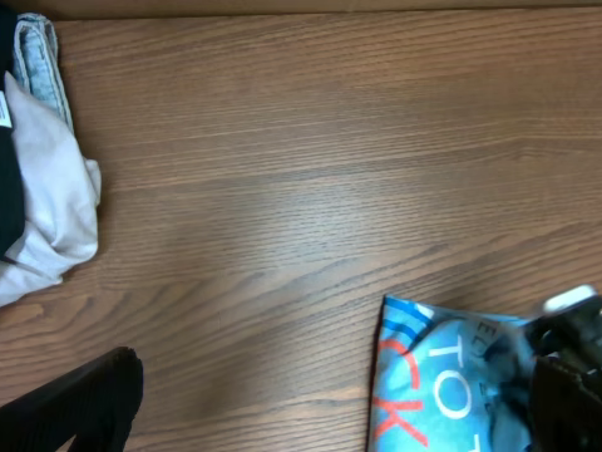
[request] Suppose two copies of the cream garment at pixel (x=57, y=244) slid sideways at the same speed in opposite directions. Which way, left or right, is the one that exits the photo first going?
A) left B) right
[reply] A)
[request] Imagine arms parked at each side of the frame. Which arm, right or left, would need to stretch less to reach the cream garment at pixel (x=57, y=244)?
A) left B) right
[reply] A)
